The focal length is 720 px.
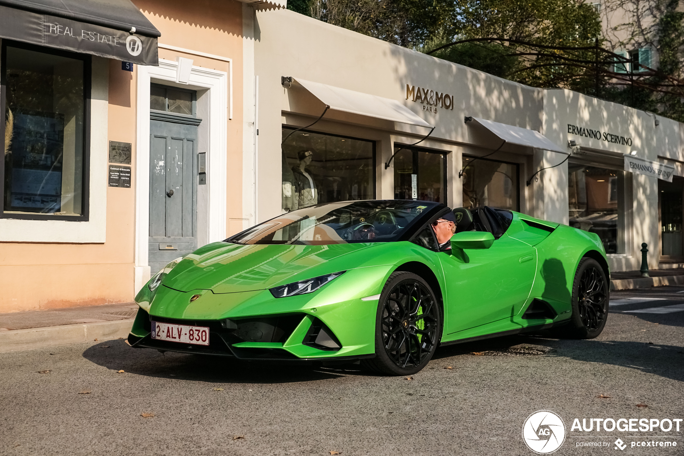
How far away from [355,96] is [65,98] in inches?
215

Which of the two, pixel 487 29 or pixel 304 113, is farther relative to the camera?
pixel 487 29

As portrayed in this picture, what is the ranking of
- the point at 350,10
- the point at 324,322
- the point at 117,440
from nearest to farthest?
1. the point at 117,440
2. the point at 324,322
3. the point at 350,10

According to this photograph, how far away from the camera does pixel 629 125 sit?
22.6 m

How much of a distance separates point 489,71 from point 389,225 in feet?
54.4

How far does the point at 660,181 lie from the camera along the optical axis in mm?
25453

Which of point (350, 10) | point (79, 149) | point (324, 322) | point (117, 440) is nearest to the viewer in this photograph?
point (117, 440)

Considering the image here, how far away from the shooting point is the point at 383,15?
34.6 meters

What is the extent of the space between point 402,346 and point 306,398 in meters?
0.95

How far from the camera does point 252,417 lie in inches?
154

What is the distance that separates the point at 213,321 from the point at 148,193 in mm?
6109

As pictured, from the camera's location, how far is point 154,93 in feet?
35.6

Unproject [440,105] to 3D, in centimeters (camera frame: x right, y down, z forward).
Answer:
(216, -268, 1591)

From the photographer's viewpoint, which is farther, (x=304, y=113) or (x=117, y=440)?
(x=304, y=113)

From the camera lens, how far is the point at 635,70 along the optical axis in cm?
3591

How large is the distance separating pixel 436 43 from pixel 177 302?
81.3 ft

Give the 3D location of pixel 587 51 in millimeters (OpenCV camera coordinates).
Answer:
(10410, -7489, 30766)

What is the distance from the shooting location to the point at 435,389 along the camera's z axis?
4699 mm

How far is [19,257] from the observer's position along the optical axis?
8.77m

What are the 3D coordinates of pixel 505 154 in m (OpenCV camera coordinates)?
(4.12, -1.87, 18.33)

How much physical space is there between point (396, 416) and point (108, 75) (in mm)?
7503

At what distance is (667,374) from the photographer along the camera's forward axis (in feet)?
17.3
